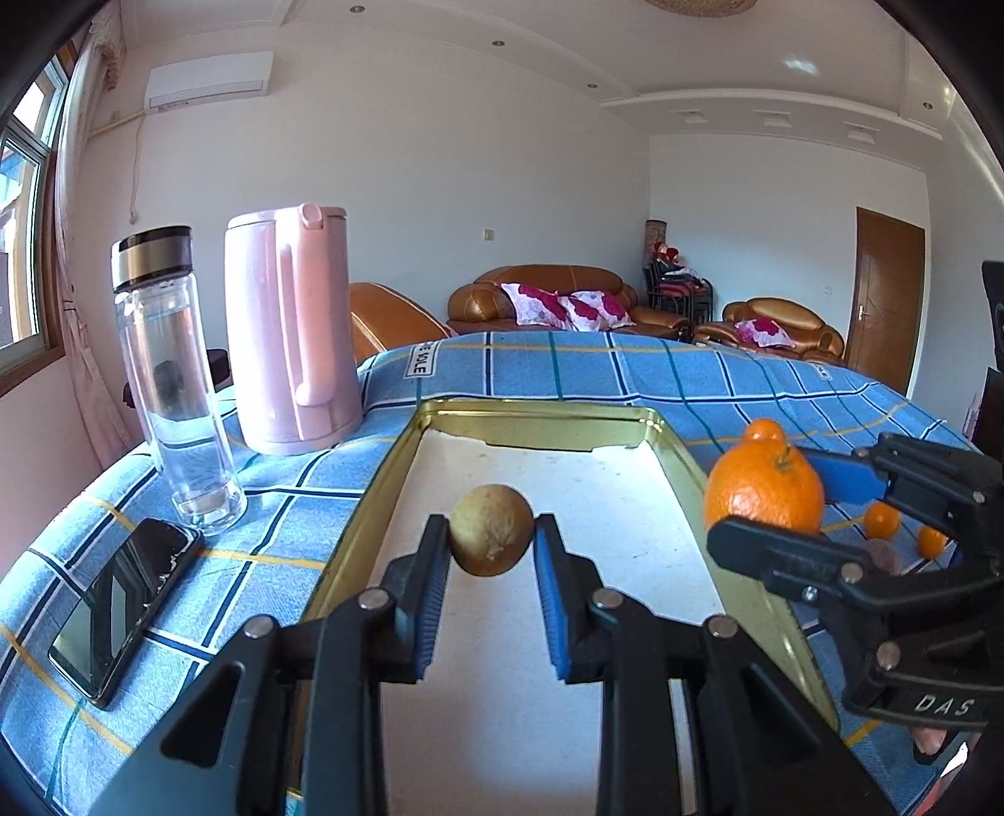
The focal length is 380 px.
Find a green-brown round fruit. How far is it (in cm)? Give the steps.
Location: (493, 520)
Edge pixels: (491, 484), (491, 575)
Apparent size = 575 − 484 = 91 px
Physical size ≈ 2.7 cm
Distance from the camera = focal length × physical size / apparent size = 380 × 2.7 / 91 = 11.3 cm
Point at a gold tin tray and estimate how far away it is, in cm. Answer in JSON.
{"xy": [507, 423], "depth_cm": 31.6}
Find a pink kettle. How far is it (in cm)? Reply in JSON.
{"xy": [287, 262], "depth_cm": 24.3}
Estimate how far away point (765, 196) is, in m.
2.75
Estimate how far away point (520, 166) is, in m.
2.65
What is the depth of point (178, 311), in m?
0.18
